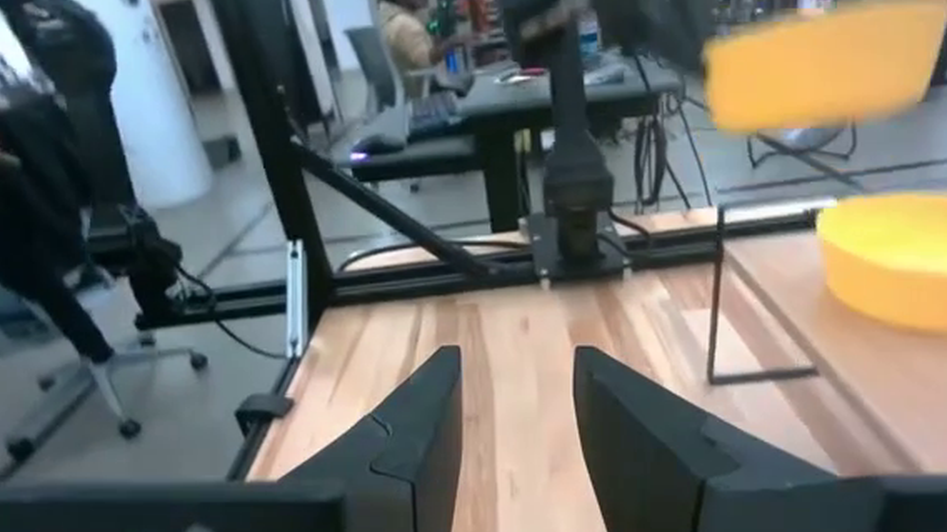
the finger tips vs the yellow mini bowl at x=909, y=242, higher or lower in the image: Lower.
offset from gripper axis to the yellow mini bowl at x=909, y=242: Right 25.9 cm; down 4.2 cm.
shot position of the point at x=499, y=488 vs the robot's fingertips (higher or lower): Lower.
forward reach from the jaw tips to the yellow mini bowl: 21.6 cm.
